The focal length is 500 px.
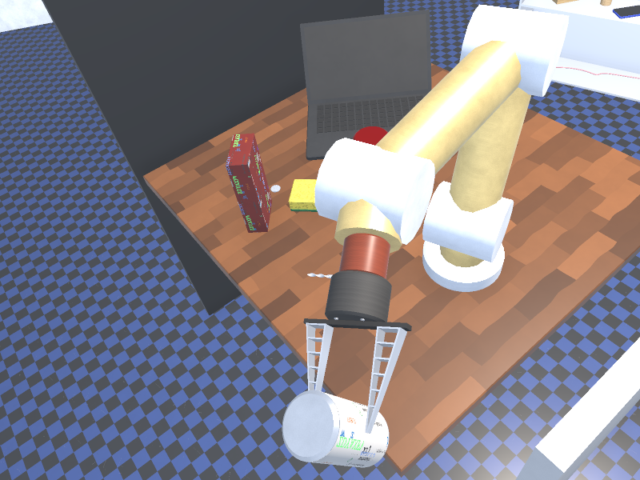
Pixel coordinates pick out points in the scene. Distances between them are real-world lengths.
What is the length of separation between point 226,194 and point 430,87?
57.0 cm

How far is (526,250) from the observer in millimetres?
917

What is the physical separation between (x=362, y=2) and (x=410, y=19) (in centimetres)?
21.2

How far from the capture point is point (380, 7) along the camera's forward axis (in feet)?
4.590

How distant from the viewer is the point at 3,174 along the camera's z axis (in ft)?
7.663

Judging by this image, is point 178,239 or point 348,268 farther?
point 178,239

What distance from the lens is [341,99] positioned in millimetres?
1270

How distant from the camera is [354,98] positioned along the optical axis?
1.268m

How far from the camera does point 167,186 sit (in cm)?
115.5

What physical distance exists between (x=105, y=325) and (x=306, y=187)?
1041 mm

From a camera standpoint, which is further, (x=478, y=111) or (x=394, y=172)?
(x=478, y=111)

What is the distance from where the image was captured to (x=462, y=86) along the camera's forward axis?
64.0 centimetres

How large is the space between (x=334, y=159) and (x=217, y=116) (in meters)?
0.742

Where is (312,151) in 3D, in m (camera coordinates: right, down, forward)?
(-0.017, -0.203, 1.156)

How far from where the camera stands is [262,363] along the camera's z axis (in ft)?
5.065

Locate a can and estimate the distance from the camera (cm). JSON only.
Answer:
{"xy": [333, 431], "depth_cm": 47.0}

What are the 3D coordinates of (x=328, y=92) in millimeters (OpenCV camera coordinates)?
(21, -372, 1266)

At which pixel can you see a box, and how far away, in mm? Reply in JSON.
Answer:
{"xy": [250, 182], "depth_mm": 921}

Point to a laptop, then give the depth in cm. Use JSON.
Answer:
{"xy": [363, 74], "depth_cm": 124.7}

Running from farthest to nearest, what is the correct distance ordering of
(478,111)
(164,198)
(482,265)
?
(164,198) → (482,265) → (478,111)
